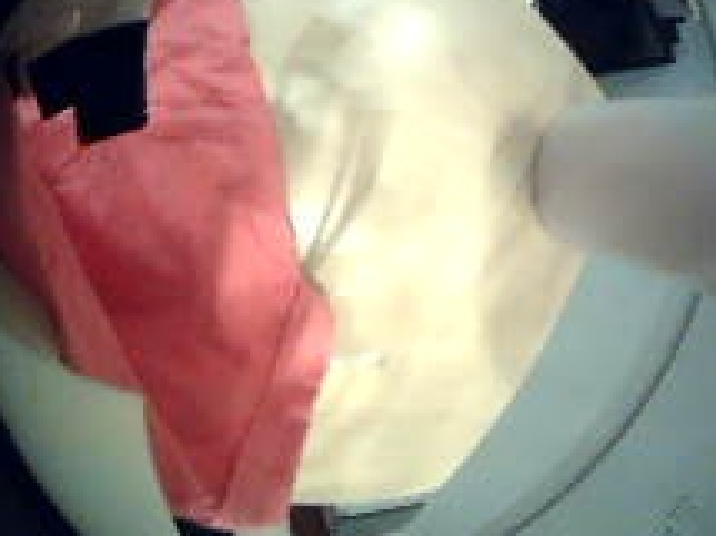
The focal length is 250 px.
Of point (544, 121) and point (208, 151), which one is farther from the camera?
point (544, 121)

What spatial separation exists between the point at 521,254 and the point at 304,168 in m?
0.23

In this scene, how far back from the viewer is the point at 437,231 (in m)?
0.21

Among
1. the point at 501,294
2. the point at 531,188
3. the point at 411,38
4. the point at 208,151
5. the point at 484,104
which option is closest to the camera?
the point at 208,151

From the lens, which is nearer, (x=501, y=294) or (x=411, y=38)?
(x=411, y=38)

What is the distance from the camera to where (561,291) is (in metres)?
0.28

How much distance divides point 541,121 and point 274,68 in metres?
0.26

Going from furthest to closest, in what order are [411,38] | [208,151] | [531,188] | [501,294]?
1. [501,294]
2. [531,188]
3. [411,38]
4. [208,151]

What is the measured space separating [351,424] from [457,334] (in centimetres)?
16.1

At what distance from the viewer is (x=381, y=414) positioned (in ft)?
0.91

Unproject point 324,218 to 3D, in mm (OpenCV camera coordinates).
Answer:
(-25, -36, 185)

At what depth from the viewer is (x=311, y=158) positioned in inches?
6.58

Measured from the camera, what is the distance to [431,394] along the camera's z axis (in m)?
0.28

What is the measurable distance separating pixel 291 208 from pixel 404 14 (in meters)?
0.18

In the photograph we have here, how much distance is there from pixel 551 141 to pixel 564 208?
0.228 feet

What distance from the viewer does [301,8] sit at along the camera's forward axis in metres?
0.12

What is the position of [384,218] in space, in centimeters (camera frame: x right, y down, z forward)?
(2.0, -3.9, 19.3)

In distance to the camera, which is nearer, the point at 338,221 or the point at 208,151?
the point at 208,151

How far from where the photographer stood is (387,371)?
0.831ft

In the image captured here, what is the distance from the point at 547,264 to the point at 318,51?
1.081ft

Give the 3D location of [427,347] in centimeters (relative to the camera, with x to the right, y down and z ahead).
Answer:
(7.0, 8.5, 25.3)

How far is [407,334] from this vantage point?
0.788ft

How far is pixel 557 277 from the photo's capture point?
26.7cm
